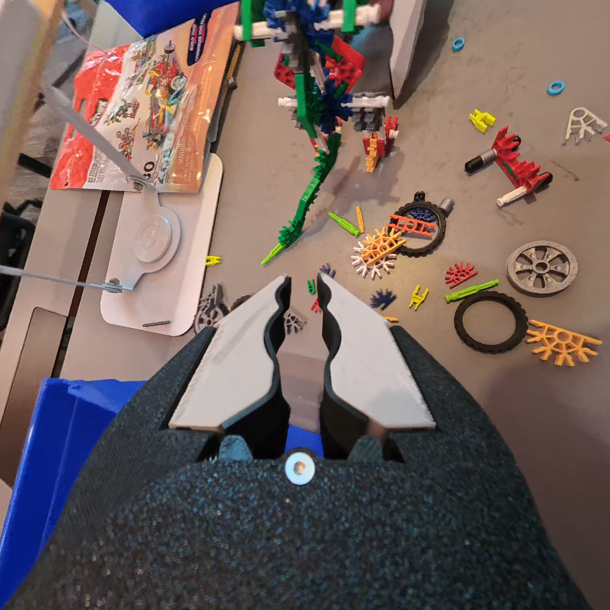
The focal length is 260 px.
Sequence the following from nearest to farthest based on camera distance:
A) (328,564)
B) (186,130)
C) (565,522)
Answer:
(328,564)
(565,522)
(186,130)

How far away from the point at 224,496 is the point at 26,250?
1.464 metres

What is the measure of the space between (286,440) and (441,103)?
1.069 feet

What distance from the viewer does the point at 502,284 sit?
0.192m

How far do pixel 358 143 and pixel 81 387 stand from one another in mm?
319

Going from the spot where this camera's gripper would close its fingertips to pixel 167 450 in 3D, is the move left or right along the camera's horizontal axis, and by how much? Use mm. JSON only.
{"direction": "left", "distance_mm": 31}

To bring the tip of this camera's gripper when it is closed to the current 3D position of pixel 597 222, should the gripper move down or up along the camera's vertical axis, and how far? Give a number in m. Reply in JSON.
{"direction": "up", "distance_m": 0.042}

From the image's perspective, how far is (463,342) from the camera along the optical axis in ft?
0.639

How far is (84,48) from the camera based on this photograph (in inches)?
77.20

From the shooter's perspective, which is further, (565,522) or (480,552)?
(565,522)

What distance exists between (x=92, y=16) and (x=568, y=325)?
118.92 inches

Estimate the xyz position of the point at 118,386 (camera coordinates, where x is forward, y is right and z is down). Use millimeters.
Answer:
(222, -161, 71)

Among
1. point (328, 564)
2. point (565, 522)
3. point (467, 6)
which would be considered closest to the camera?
point (328, 564)

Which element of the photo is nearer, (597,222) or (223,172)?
(597,222)

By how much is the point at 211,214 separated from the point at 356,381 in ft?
0.943

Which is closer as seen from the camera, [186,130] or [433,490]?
[433,490]

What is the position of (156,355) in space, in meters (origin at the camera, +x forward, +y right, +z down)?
(0.304, -0.176, 0.060)

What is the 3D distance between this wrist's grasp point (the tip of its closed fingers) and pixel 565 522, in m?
0.224

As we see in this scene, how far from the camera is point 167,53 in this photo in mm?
358

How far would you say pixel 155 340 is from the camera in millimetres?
308

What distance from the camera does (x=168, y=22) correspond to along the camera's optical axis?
0.375 meters

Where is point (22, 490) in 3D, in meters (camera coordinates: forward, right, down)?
(0.202, -0.223, 0.146)

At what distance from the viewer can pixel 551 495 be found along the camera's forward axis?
166 millimetres

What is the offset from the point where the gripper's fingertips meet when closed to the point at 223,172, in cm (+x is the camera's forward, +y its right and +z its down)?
(15.5, -9.7, -14.3)

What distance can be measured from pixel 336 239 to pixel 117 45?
543 mm

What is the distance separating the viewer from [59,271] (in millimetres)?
400

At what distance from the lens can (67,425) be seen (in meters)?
0.222
